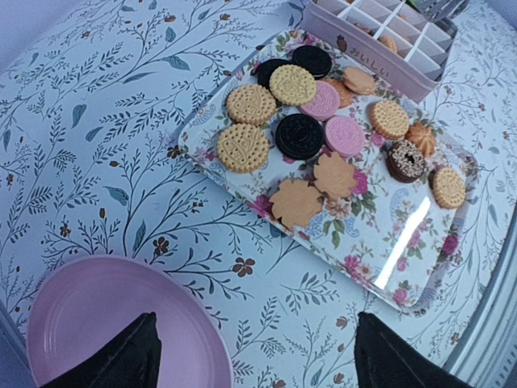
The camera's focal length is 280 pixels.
Operator: Based on this photo, does the end effector appear left of the tan flower-shaped cookie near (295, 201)?
Options: No | Yes
Robot: Yes
Operator: Would you say the floral tray near (388, 236) sits to the left of the claw?
Options: No | Yes
Robot: No
